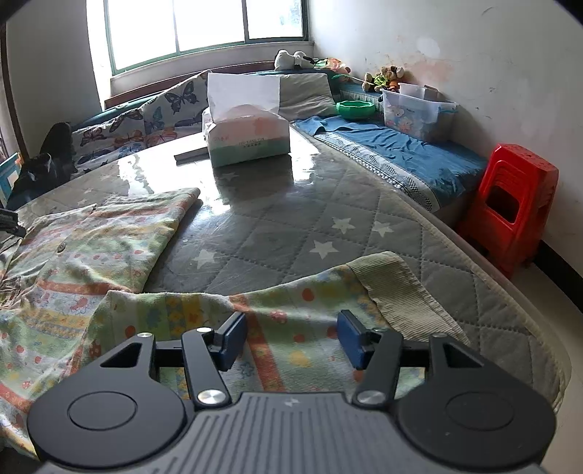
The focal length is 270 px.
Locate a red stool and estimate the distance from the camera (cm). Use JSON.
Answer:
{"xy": [510, 208], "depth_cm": 87.6}

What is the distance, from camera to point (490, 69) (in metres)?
0.872

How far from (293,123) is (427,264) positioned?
169.3 cm

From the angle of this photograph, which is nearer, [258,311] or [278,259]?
[258,311]

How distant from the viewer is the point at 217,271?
212mm

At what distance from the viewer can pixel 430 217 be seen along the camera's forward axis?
0.255 meters

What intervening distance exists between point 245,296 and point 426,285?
136 millimetres

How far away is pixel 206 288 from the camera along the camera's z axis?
19.9 centimetres

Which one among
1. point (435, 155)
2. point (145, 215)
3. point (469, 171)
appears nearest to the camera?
point (145, 215)

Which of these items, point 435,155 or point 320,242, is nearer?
point 320,242

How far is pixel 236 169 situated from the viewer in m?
0.364

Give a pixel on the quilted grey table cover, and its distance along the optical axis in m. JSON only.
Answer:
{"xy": [291, 226], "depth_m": 0.252}

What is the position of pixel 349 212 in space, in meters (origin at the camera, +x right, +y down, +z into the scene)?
(0.058, -0.041, 0.265)

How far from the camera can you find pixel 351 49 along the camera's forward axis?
1.795 metres

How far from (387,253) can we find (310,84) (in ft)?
6.514

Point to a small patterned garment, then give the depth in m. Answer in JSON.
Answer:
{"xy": [91, 248], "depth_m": 0.235}

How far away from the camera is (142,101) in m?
1.492

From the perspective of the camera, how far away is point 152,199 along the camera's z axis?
313 mm

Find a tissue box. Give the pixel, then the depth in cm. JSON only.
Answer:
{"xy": [247, 138], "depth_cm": 35.3}

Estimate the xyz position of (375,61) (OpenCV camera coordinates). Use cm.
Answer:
(64.6, -148.3, 164.1)

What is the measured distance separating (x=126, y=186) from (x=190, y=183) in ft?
0.423
